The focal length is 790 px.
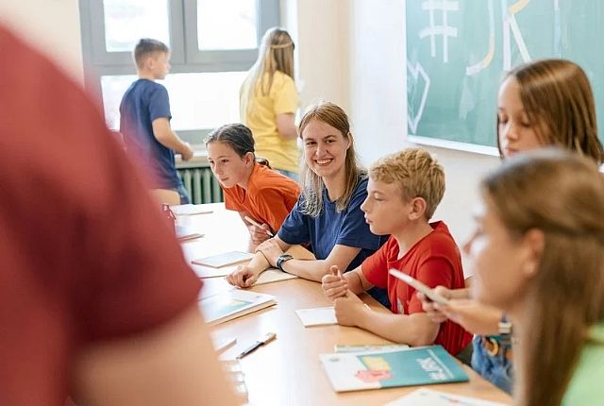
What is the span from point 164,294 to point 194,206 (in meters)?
3.78

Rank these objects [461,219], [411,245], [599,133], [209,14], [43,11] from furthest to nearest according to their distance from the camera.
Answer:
[209,14] → [461,219] → [599,133] → [411,245] → [43,11]

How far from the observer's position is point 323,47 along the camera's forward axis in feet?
17.9

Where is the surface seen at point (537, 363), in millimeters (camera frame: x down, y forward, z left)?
(233, 1142, -340)

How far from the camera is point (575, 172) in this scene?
3.78 feet

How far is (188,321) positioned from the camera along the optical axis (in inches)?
15.5

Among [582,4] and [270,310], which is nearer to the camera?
[270,310]

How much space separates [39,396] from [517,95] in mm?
1641

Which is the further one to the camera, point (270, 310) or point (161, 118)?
point (161, 118)

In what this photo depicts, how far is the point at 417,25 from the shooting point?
14.0 feet

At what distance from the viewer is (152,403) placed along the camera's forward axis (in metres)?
0.39

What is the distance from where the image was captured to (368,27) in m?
5.02

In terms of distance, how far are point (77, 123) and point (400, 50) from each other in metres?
4.35

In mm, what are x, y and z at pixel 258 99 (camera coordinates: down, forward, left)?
(-594, 4539, 252)

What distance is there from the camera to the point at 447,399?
60.8 inches

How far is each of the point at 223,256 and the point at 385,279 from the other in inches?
33.3

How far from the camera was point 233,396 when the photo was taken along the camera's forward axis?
0.41m

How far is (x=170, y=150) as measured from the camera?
4.69 meters

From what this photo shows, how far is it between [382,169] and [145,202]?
6.16 feet

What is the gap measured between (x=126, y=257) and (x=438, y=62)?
151 inches

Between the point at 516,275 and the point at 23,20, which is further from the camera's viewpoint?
the point at 516,275

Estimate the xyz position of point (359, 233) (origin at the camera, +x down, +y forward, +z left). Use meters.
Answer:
(0.10, 2.57, -0.19)

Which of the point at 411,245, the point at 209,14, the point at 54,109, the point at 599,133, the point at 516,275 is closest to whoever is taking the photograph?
the point at 54,109
